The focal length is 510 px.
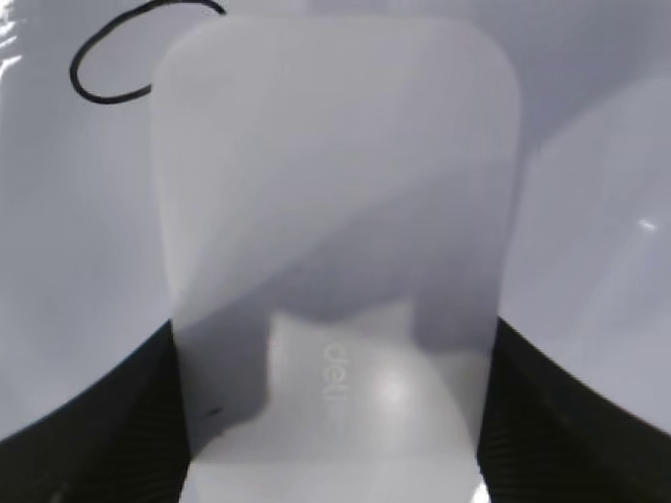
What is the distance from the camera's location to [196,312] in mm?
95

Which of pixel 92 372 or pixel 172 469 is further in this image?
pixel 92 372

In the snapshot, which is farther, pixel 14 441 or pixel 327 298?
pixel 327 298

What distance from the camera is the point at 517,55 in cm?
16.3

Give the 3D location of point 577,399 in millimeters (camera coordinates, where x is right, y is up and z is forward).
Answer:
(37, -26, 80)

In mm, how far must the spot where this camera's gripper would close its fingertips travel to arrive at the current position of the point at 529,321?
104

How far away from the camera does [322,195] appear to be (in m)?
0.087

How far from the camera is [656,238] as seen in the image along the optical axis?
181 millimetres

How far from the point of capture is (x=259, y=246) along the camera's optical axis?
90 mm

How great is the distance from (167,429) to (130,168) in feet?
0.362

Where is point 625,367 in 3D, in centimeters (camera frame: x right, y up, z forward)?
(11.0, -5.2, 19.9)

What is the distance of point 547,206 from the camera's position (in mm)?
179

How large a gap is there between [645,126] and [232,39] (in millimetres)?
145

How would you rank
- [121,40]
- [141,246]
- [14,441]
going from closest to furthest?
1. [14,441]
2. [121,40]
3. [141,246]

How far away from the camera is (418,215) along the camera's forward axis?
0.296 feet

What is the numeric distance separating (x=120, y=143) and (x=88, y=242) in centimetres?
4.0

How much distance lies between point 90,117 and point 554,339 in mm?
184

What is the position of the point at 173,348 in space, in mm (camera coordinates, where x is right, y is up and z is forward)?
(-31, -22, 98)

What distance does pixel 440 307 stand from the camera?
97mm

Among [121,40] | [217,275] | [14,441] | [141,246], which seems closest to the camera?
[14,441]

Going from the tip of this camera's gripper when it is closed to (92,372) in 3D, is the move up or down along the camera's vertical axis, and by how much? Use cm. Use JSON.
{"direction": "down", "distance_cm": 3.1}

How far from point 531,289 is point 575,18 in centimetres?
9.2

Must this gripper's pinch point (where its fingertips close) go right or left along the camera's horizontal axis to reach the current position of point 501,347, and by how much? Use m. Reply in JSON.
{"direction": "right", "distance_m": 0.032}

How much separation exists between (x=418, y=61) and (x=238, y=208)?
3.8cm

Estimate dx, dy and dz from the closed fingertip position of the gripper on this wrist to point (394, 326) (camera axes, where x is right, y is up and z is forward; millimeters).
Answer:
(12, 8, -24)

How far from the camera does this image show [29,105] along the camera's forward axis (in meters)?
0.172

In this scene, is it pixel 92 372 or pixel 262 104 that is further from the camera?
pixel 92 372
